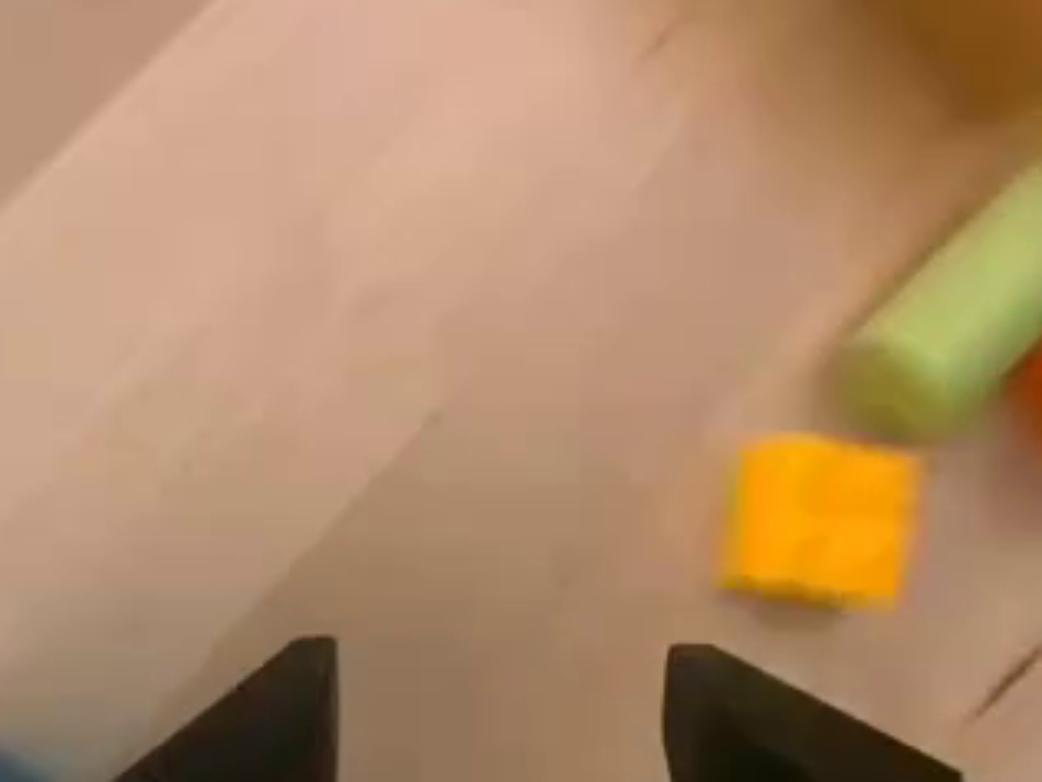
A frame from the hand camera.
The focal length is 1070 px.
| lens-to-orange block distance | 22 cm. |
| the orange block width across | 4 cm. |
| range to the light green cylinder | 22 cm. |
